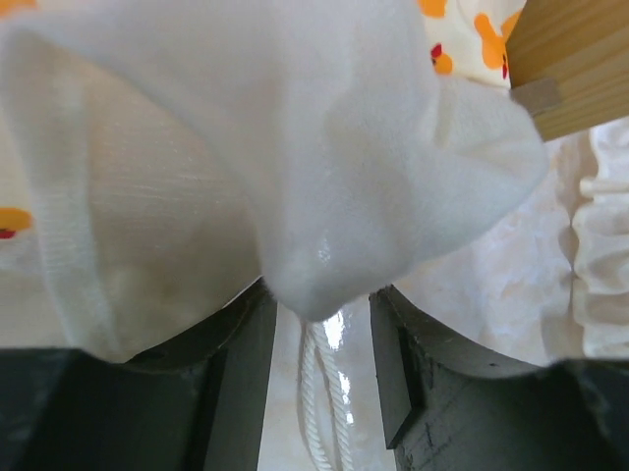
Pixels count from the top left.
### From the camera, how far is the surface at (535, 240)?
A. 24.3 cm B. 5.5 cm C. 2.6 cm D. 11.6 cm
A

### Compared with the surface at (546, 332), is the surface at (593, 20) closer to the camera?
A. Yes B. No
A

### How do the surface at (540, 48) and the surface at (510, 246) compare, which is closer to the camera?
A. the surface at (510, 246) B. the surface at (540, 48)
B

